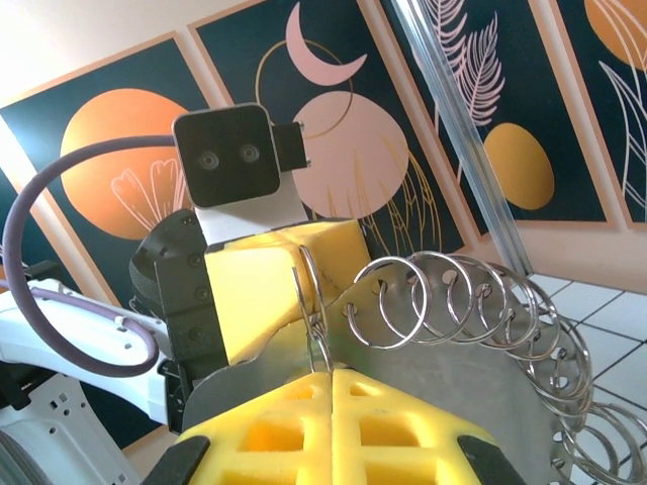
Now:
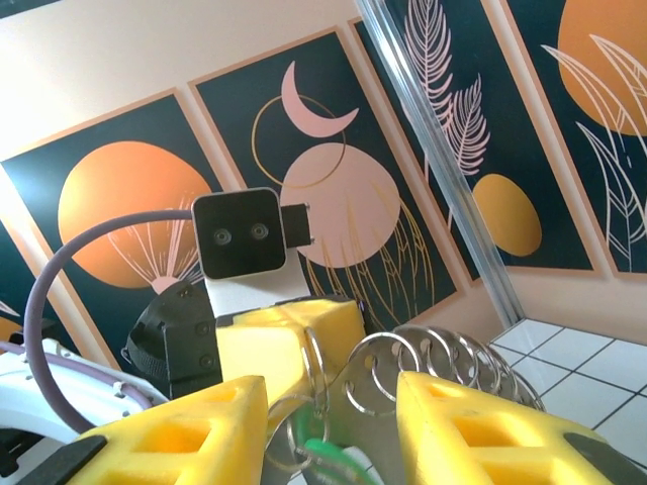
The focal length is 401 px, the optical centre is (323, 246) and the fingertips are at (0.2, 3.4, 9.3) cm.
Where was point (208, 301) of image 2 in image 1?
[201, 232]
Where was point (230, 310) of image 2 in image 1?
[223, 238]
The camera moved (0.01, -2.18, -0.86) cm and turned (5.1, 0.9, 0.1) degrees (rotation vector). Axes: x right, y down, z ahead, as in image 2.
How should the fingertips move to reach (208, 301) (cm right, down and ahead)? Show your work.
In image 1: (201, 232)
Lens distortion: small
With the camera's turn undone = (201, 232) rotated by (-5.1, -0.9, -0.1) degrees = (194, 268)
Shift in y = 268 − 301 = -33 px
Pixels from centre = 268 − 246 = 22 px
Depth = (focal length × move down − pixels from centre × move ahead) ÷ shift = (401 × (-2.18) − 22 × (-0.86)) ÷ (-33) = (-874.18 − (-18.92)) ÷ (-33) = -855.26 ÷ (-33) = 25.9 cm
Right of the camera = (x − centre x) × depth ÷ focal length = (208 − 323) × 25.9 ÷ 401 = -7.4 cm
Down from the camera = (y − centre y) × depth ÷ focal length = (301 − 246) × 25.9 ÷ 401 = 3.6 cm
From the fingertips = (right, down, depth) − fingertips = (-7.4, 3.6, 25.9) − (0.2, 3.4, 9.3) = (-7.6, 0.2, 16.6) cm
Is that point where the fingertips would close? no
